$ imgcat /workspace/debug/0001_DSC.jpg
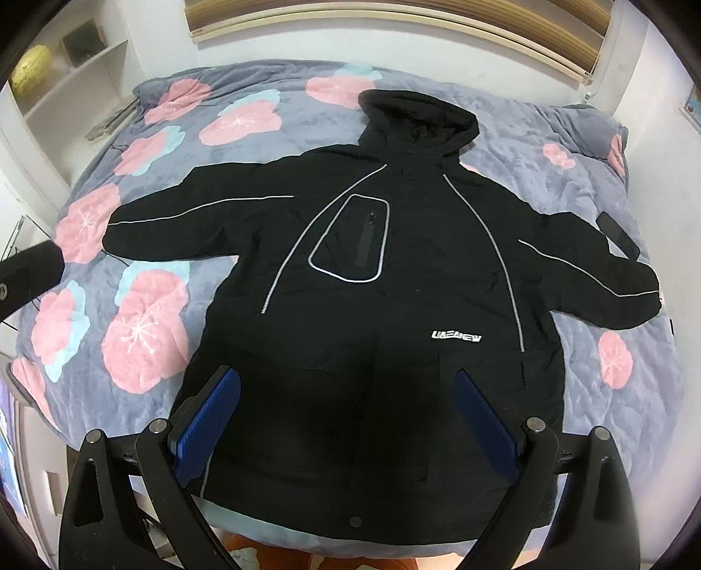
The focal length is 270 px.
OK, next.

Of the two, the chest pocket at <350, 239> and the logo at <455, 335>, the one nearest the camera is the logo.
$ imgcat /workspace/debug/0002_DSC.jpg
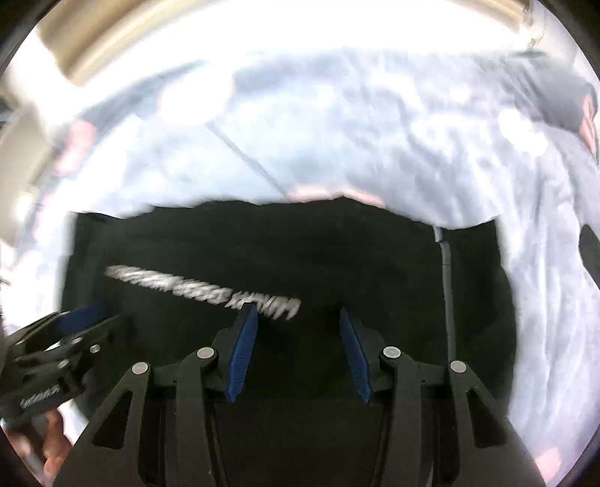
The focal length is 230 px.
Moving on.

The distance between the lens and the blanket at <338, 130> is 28.5 cm.
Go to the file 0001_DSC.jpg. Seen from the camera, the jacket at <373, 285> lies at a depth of 38.1 cm.
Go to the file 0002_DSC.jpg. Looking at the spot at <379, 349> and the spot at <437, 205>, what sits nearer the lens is the spot at <379, 349>.
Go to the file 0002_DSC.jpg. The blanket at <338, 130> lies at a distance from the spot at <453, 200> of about 17.8 cm.
